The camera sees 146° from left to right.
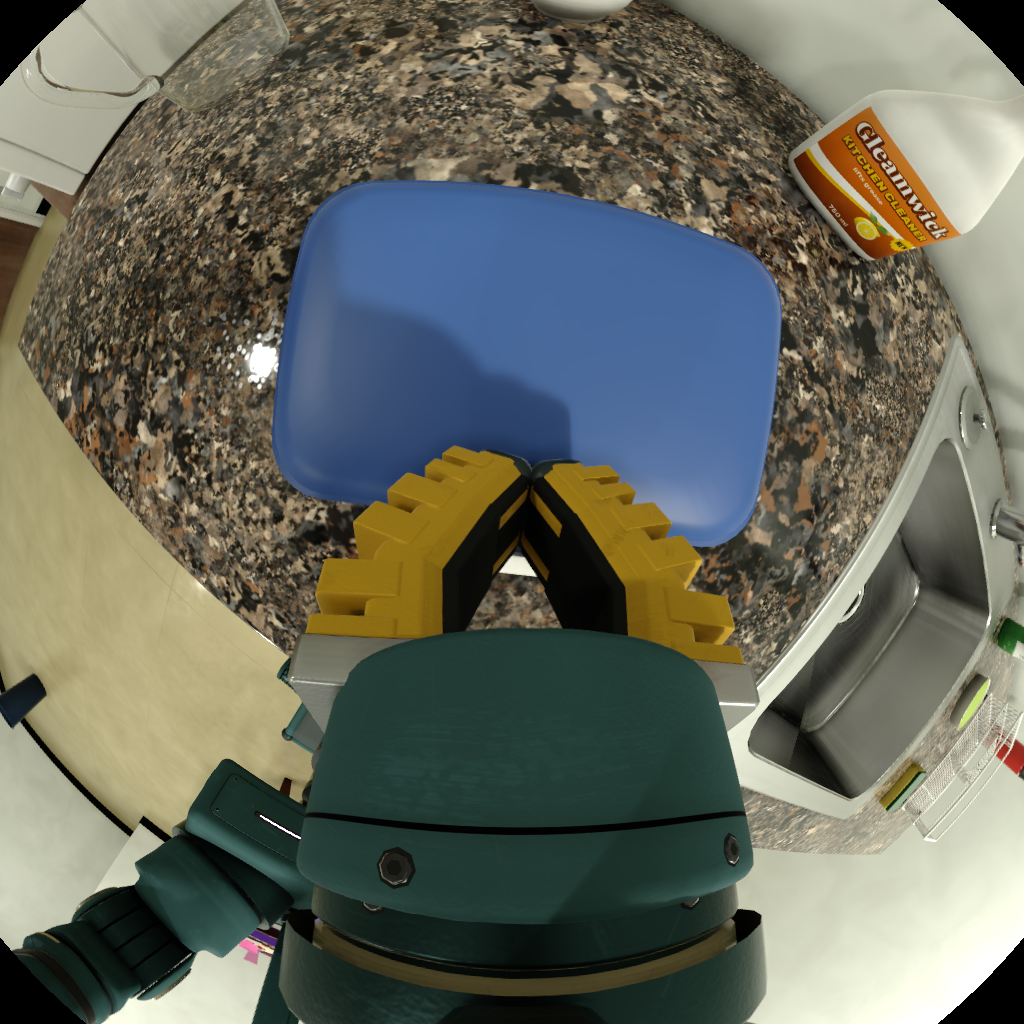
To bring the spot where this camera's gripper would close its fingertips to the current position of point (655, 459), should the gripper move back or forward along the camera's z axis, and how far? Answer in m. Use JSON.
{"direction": "forward", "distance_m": 0.022}

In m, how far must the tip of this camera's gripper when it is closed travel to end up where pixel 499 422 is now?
0.037

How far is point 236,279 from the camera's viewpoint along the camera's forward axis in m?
0.179

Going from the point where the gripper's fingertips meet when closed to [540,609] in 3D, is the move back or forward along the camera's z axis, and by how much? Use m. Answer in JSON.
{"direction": "forward", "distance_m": 0.116}

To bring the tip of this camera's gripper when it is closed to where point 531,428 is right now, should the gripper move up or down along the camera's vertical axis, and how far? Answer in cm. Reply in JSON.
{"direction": "up", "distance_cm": 3.0}

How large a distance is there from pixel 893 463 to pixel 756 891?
2.247 m

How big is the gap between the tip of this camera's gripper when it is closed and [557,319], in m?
0.070

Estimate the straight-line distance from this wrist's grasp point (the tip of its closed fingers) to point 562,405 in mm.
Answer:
44

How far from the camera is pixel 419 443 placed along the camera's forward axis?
0.136 metres

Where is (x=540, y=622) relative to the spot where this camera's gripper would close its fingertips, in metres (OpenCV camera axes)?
(0.014, 0.065, 0.118)

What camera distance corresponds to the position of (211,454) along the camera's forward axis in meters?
0.204

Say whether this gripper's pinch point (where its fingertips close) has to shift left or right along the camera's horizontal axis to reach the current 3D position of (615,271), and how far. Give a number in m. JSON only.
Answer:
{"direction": "right", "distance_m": 0.034}

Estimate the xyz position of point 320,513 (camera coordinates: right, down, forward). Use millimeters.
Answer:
(-112, 1, 216)

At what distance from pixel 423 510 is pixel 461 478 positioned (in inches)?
0.61

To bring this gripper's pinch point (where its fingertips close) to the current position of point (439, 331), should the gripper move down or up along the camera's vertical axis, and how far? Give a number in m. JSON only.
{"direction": "up", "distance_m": 0.064}

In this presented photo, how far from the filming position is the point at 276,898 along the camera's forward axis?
236mm

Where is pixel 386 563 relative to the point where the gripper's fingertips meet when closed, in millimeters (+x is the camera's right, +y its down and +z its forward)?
(-27, 8, -45)

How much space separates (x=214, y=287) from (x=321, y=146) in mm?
115

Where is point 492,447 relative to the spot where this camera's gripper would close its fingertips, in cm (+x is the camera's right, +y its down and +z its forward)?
(-1.0, -2.4, 1.9)

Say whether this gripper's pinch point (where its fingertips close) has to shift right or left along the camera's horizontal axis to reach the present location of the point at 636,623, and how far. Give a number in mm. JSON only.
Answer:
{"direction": "right", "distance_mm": 20}
